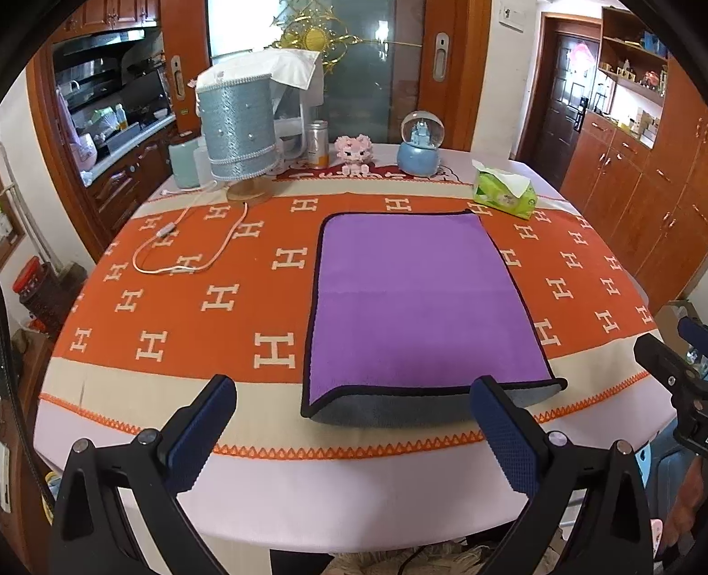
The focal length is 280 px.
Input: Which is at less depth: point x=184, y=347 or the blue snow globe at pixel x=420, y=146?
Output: Point x=184, y=347.
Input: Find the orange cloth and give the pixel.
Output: x=207, y=309
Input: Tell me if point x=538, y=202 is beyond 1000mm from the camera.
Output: No.
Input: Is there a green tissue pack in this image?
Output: Yes.
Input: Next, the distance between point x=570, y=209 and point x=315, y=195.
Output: Approximately 674mm.
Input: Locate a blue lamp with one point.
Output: x=238, y=137
